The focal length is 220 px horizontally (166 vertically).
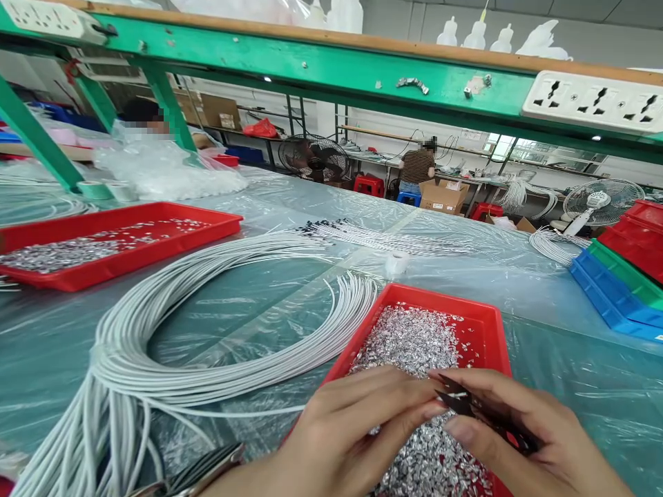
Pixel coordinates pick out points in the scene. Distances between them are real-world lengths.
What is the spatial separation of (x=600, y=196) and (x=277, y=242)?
185.6 centimetres

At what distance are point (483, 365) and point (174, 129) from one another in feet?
4.353

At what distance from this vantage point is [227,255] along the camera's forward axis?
0.651m

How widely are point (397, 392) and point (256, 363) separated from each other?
27.4cm

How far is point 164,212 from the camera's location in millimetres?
913

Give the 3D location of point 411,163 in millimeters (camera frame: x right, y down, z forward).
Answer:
(862, -1268, 2292)

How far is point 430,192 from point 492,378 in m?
1.605

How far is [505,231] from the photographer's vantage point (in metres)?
0.813

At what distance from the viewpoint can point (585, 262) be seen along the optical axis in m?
0.447

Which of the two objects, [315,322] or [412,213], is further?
[412,213]

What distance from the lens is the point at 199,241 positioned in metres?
0.736

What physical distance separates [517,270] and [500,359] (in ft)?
1.492

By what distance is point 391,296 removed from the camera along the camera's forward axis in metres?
0.470

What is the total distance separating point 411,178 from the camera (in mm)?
2339

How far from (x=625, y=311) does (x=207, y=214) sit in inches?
47.23

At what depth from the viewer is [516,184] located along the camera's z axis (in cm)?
186.9

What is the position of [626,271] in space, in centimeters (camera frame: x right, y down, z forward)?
(70.1, 7.5, 29.7)

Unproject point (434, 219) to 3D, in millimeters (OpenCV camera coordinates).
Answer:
(476, -192, 945)

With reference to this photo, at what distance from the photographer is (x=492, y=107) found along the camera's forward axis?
0.233 meters
